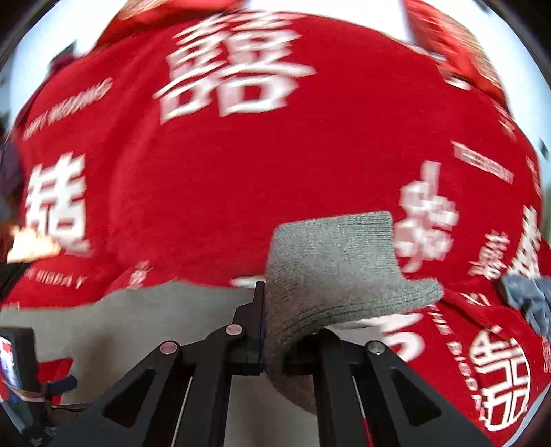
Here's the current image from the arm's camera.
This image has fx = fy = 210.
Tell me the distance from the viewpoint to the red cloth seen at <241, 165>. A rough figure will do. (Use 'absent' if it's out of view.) 29 centimeters
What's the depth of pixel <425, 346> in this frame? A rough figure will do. 26 centimeters
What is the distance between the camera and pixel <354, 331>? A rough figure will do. 30 centimeters
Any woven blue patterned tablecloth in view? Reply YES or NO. NO
